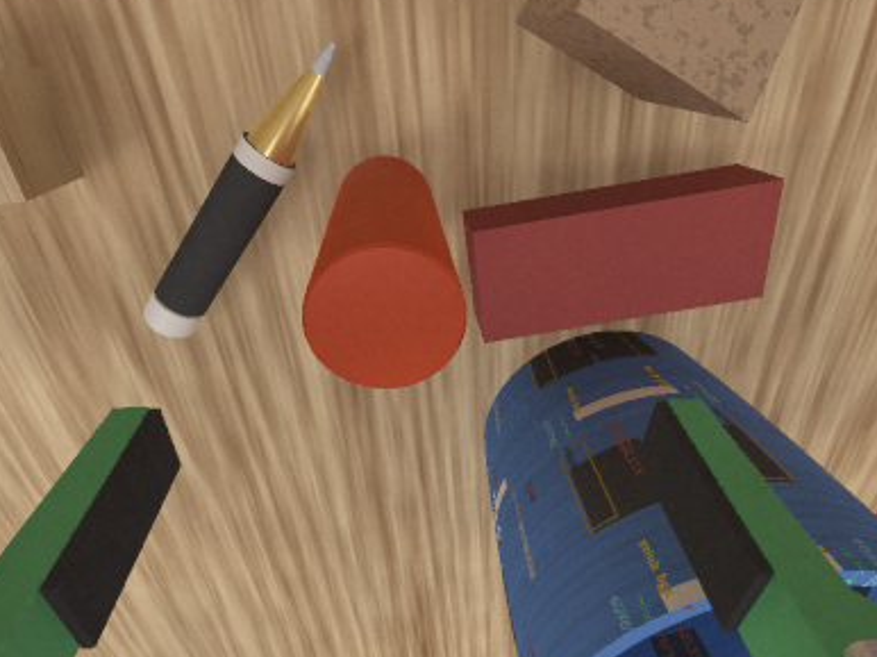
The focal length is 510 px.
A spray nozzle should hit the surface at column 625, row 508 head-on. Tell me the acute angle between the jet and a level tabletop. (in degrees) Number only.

1

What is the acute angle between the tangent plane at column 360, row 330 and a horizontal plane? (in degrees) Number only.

0

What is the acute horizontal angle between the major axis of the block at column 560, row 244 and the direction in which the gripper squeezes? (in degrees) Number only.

9

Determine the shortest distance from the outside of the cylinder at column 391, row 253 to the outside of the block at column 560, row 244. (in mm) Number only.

11

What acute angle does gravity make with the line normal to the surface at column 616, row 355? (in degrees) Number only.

85

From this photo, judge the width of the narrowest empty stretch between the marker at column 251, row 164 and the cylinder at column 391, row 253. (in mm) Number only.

15

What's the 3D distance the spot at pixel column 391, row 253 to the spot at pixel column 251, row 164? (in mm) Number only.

81

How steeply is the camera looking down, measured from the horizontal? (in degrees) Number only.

61

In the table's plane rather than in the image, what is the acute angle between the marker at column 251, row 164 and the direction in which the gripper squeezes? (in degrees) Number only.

53

